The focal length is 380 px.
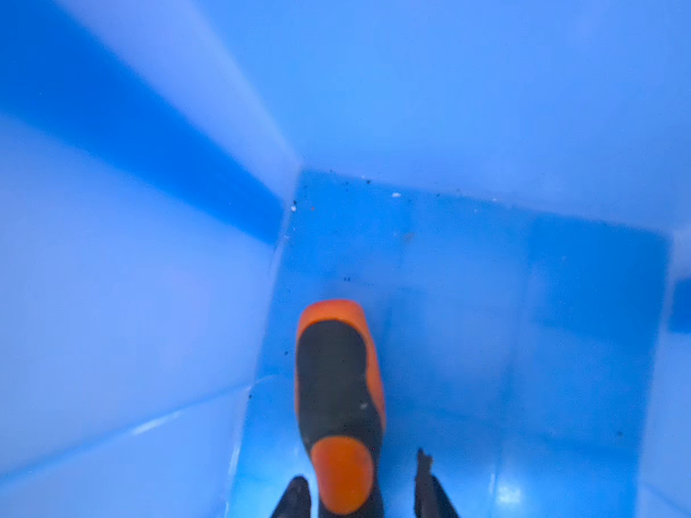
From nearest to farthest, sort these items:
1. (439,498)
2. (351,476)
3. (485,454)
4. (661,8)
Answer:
(661,8) → (439,498) → (351,476) → (485,454)

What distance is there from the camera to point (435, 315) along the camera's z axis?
125mm

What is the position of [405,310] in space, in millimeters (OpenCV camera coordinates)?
(21, 17, 127)

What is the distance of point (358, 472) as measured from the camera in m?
0.099

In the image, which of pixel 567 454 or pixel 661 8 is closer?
pixel 661 8

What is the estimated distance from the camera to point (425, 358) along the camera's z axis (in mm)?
125

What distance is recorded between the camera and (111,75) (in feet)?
0.187

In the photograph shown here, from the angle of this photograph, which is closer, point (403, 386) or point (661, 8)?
point (661, 8)

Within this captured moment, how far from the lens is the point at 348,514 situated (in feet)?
0.316

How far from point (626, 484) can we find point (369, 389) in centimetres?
8.5

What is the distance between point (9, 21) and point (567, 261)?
135 mm

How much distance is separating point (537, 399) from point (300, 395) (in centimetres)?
7.5

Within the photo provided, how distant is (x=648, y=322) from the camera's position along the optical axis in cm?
11.4

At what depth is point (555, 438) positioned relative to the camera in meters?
0.115

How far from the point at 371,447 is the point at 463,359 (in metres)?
0.041

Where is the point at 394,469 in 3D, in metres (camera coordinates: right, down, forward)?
(0.016, 0.065, 0.123)

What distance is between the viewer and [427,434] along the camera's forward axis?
122 millimetres

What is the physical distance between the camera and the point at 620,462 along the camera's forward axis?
0.366 ft

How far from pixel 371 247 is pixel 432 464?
2.75 inches

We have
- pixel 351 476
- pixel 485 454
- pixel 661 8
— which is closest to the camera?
pixel 661 8

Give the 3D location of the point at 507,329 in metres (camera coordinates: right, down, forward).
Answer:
(0.053, 0.022, 0.121)

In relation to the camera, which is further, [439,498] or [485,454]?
[485,454]
